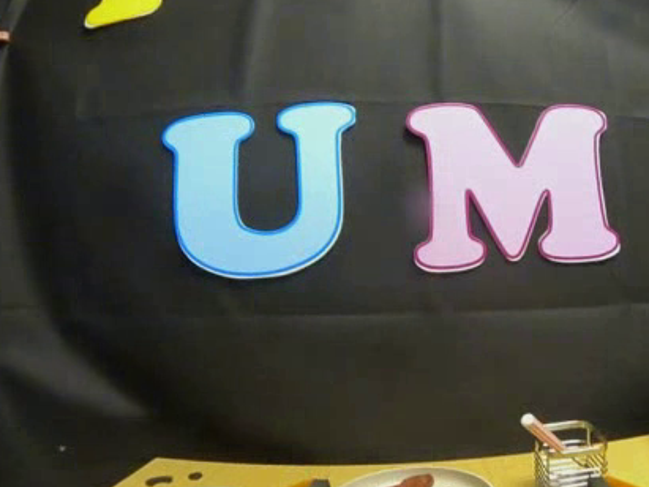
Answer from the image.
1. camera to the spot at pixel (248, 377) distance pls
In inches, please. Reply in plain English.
The spot at pixel (248, 377) lies at roughly 30.0 inches from the camera.
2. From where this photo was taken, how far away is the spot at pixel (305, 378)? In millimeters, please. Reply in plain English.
The spot at pixel (305, 378) has a depth from the camera of 753 millimeters.
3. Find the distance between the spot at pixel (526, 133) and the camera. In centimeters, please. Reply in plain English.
The depth of the spot at pixel (526, 133) is 76.4 centimeters.
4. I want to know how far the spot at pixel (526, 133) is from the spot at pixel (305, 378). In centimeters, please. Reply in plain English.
In the real scene, the spot at pixel (526, 133) and the spot at pixel (305, 378) are separated by 55.7 centimeters, point to point.
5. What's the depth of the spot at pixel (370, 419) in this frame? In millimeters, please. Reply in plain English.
Looking through the camera, the spot at pixel (370, 419) is about 738 millimeters away.
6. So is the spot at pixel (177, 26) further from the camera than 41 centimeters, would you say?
yes
